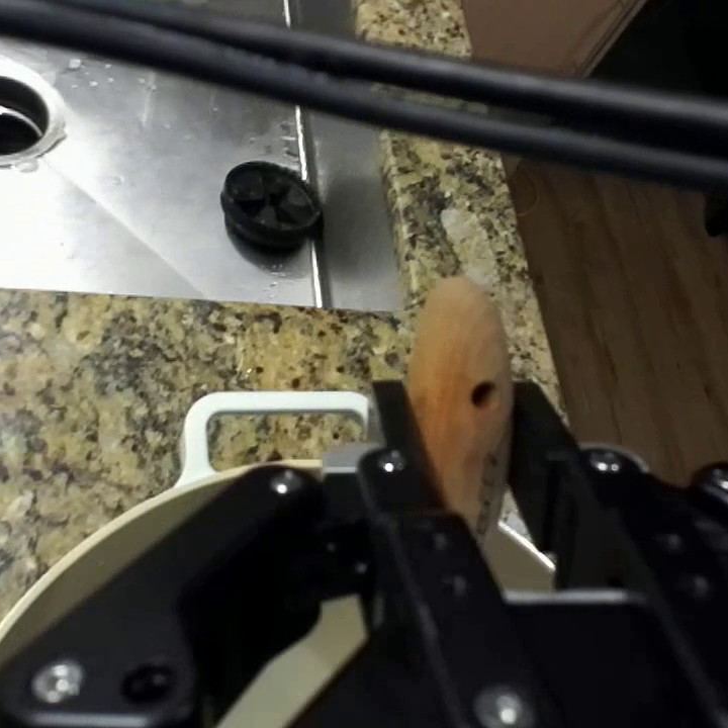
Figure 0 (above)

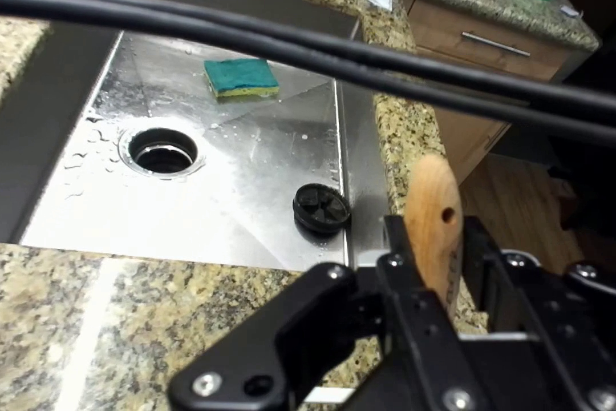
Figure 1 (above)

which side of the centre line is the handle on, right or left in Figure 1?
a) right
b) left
a
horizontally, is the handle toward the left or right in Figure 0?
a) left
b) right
a
